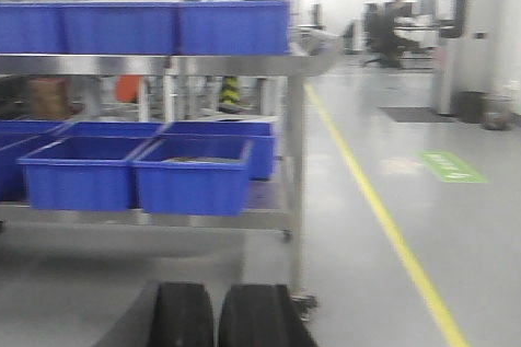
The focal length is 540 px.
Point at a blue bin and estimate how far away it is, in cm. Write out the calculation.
Position in the image: (187, 174)
Edges: (137, 176), (247, 176)
Span in pixels = 247 - 137 = 110 px
Actual span ~ 34.3 cm
Distance = focal length * actual span / span in pixels = 540 * 34.3 / 110 = 168.4 cm
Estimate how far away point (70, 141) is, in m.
2.083
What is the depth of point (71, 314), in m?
2.026
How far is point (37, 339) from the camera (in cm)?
187.7
